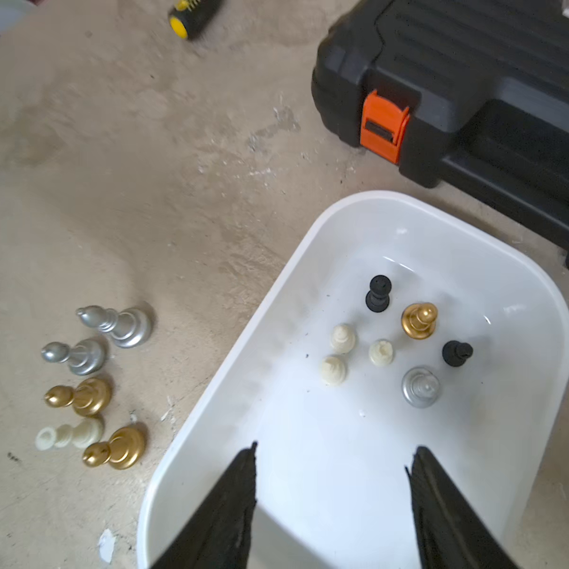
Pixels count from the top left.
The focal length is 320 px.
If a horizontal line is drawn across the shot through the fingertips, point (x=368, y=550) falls below it.
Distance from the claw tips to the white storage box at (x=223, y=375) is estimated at 10.1 centimetres.
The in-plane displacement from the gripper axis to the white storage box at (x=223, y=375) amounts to 6.1 centimetres left and 3.4 centimetres down.
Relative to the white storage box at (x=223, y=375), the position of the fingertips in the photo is lower.
